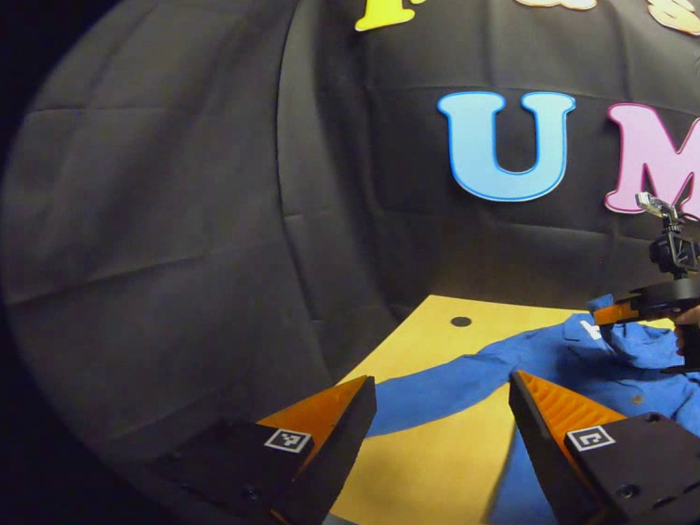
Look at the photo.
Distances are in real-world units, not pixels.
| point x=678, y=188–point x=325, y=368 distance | 110.5 centimeters. |
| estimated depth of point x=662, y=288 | 18.1 centimeters. |
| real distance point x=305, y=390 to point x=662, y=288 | 88.3 centimeters. |
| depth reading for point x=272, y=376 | 74.1 centimeters. |
